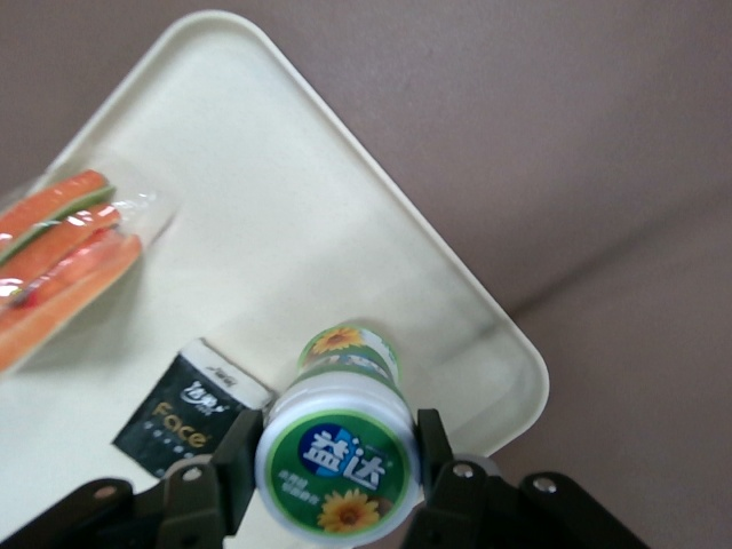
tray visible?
Yes.

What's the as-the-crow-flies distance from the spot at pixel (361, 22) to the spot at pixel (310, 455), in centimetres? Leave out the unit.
19.1

